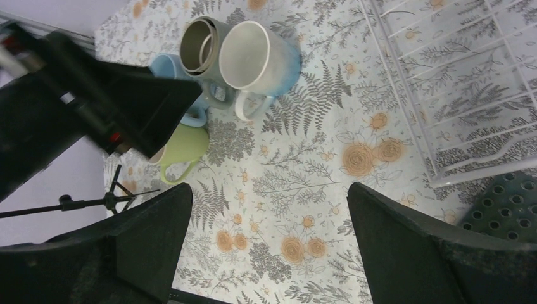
<question>Starting from the centre of the picture, which direction leads toward the green mug, left or right?</question>
<answer>left</answer>
<question>Is the gripper's horizontal pixel coordinate larger or smaller than the green mug's, when x is measured from the left edge of the camera image?</question>
<answer>larger</answer>
